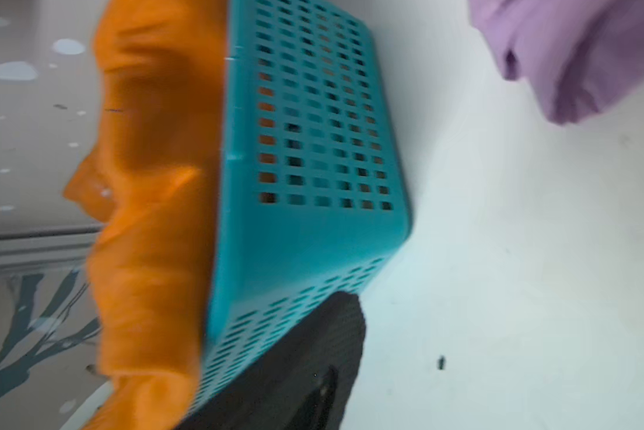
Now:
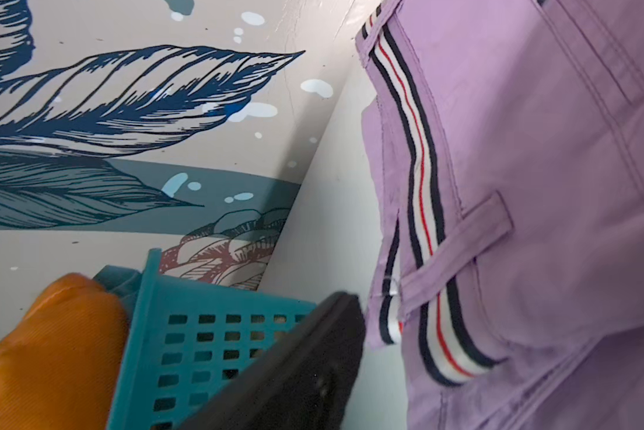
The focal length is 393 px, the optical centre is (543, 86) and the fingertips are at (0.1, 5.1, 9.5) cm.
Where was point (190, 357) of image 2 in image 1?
[276, 7]
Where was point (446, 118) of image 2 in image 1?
out of view
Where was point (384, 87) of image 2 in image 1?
out of view
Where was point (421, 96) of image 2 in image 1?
out of view
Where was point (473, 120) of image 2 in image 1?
out of view
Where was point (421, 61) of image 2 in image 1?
out of view
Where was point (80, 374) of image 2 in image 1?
out of view
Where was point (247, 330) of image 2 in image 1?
[314, 11]
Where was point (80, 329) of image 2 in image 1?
out of view
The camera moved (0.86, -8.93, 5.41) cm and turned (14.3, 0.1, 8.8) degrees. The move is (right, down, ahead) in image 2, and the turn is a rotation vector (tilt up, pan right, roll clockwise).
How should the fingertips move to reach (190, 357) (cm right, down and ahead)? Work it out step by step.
Match in image 1: (276, 7)
Lens distortion: small, but non-square pixels can throw off triangulation
Estimated depth: about 20.3 cm
Right of the camera: about -18.3 cm
Down from the camera: about 13.1 cm
Offset = (right, down, depth) - fingertips = (-18.3, 13.1, 20.3) - (0.1, 5.1, 9.5) = (-18.4, 8.0, 10.8) cm
Between the fingers? no
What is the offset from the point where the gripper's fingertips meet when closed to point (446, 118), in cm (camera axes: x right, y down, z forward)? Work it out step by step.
Match in image 1: out of view, so can't triangulate
Estimated depth: about 17.3 cm
Right of the camera = (x - centre x) * depth / focal length = (446 - 543) * 17.3 / 393 = -4.3 cm
Down from the camera = (y - centre y) * depth / focal length = (118 - 86) * 17.3 / 393 = 1.4 cm
Offset = (right, down, depth) - fingertips = (-4.3, 1.4, 17.3) - (0.1, 5.1, 9.5) = (-4.4, -3.7, 7.8) cm
Between the fingers? no
